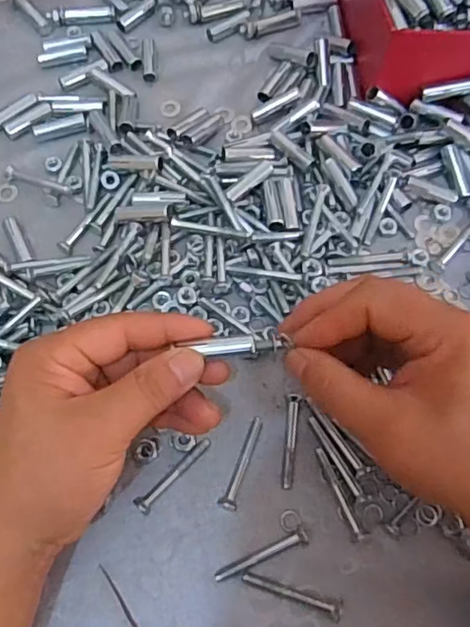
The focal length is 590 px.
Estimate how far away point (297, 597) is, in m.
0.315
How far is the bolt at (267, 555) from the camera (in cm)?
32.8
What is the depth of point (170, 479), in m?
0.341
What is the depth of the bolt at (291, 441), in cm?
35.4
